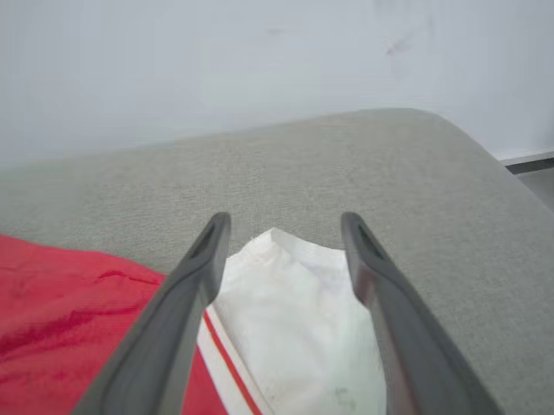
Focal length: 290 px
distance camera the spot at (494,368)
approx. 6.2 in

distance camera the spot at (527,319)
approx. 6.8 in

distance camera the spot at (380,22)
approx. 17.0 in

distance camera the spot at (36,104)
approx. 17.6 in

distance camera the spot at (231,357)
approx. 6.1 in

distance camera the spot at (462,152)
approx. 12.0 in

